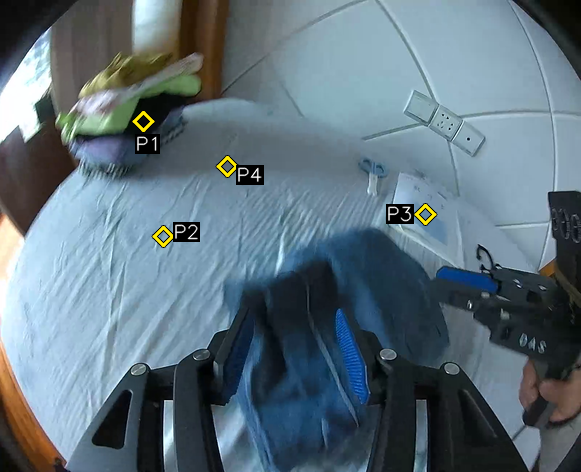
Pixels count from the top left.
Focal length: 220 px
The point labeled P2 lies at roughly 271 mm from the camera.
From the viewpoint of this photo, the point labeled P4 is 365 mm away.
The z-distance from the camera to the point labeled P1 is 267 mm.
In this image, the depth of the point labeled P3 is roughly 371 mm.
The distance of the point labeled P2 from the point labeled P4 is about 172 mm.
